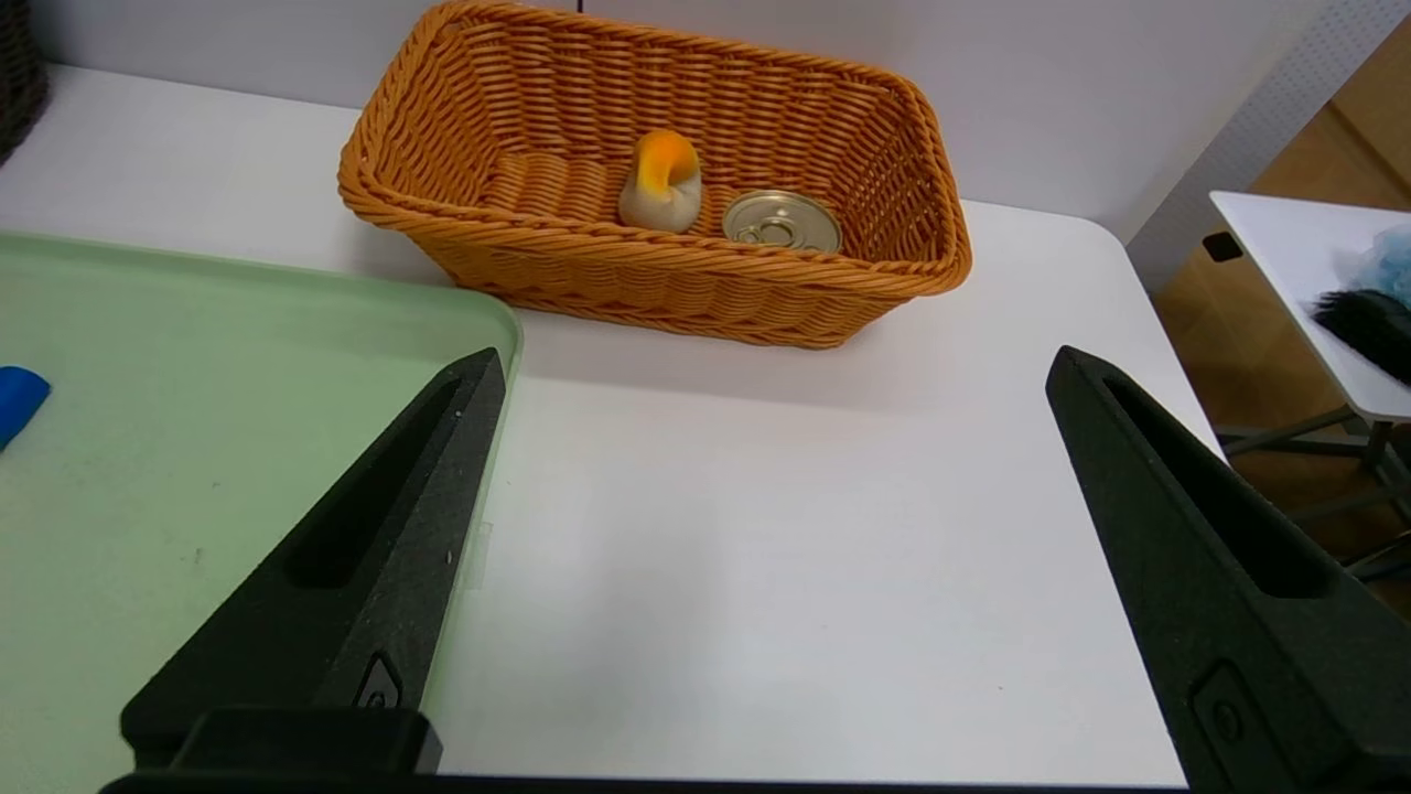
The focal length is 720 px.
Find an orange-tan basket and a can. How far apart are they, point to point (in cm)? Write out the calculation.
Orange-tan basket: at (521, 95), depth ≈ 44.0 cm
Can: at (781, 218), depth ≈ 40.3 cm
Difference across the image ≈ 17.8 cm
Depth difference = 44.0 - 40.3 = 3.7 cm
Total distance = √(difference across the image² + depth difference²) = √(17.8² + 3.7²) = 18.2 cm
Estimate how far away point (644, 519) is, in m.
0.33
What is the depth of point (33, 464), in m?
0.30
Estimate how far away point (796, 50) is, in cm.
44.3
